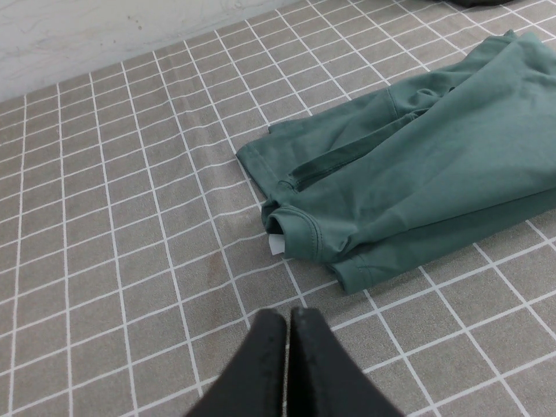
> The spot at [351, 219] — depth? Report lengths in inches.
Approximately 16.7 inches
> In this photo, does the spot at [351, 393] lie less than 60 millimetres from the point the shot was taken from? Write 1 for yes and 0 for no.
0
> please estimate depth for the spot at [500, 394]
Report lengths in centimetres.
Approximately 33.3 centimetres
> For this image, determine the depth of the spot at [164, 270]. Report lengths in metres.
Approximately 0.465 metres
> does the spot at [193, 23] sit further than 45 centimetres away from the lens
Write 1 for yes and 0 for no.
1
